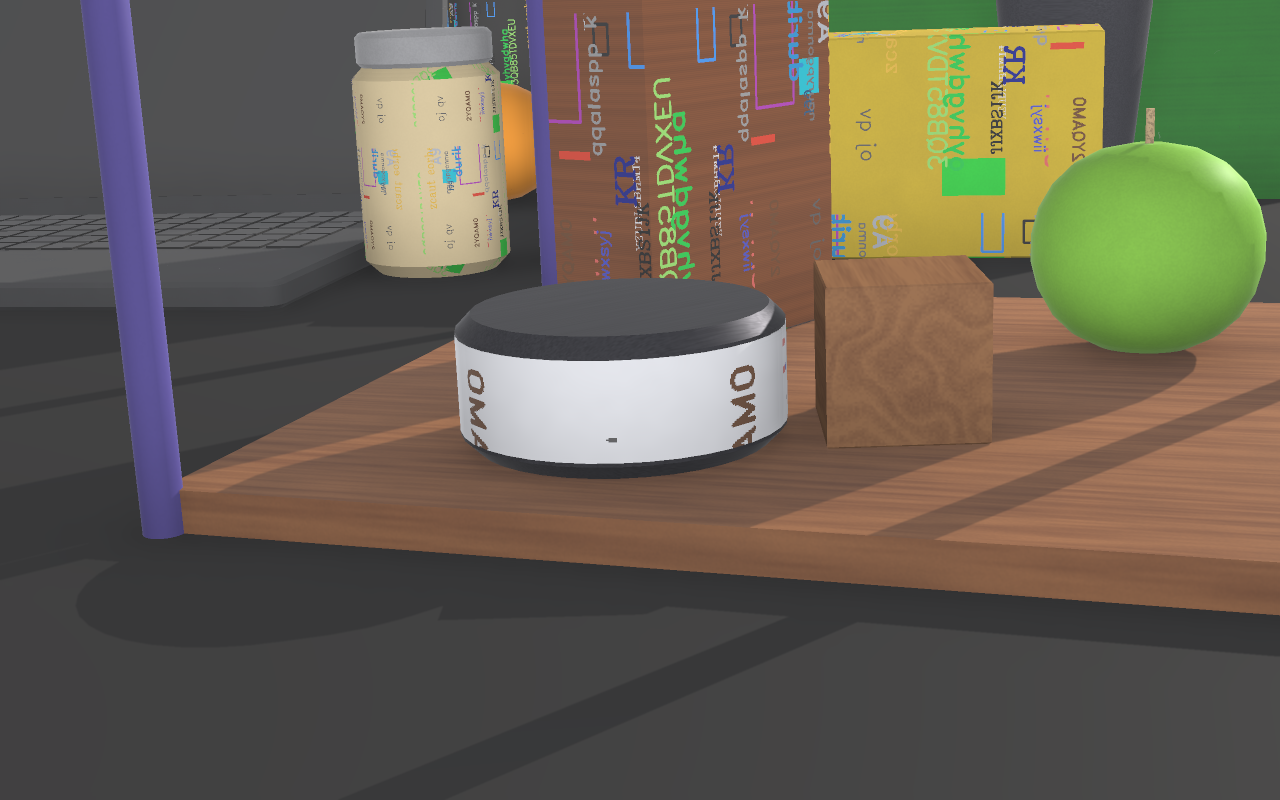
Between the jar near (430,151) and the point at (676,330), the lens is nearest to the point at (676,330).
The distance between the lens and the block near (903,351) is 42.5 centimeters.
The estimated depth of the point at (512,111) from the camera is 97.6 centimeters.
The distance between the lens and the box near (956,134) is 74.6 centimeters.
